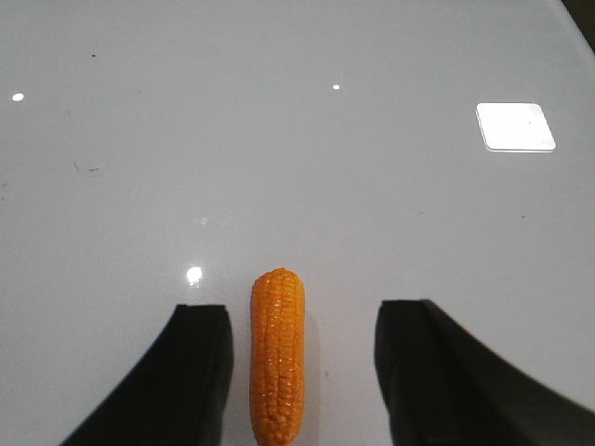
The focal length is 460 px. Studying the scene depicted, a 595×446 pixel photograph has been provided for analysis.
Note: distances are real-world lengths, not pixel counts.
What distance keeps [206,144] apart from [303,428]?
31.6 centimetres

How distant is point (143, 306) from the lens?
39.8cm

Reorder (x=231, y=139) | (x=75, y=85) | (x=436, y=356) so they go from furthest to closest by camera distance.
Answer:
1. (x=75, y=85)
2. (x=231, y=139)
3. (x=436, y=356)

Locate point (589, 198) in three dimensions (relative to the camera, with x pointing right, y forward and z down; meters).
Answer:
(0.294, 0.460, -0.014)

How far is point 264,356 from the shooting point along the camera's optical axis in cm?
31.9

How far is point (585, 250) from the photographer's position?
0.423m

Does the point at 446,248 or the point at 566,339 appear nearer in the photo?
the point at 566,339

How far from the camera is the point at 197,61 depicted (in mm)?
618

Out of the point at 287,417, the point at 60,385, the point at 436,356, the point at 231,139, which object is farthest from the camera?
the point at 231,139

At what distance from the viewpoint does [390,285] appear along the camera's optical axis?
15.95 inches

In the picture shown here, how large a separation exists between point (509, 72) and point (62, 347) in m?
0.584

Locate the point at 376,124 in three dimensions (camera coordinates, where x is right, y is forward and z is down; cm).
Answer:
(9.5, 53.4, -10.2)

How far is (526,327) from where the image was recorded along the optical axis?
380mm

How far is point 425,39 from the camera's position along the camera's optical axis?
0.637 m

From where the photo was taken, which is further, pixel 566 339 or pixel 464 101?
pixel 464 101

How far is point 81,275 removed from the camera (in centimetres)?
41.7

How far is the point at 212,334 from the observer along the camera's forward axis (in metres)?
0.100

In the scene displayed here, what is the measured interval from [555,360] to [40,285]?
0.437m

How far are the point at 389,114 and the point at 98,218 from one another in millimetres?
342

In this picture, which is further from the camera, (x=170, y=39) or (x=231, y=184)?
(x=170, y=39)

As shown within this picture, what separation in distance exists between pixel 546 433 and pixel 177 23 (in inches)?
28.07

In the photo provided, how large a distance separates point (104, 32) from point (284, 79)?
28.5cm

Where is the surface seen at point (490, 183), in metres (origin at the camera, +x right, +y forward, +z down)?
(0.202, 0.474, -0.030)
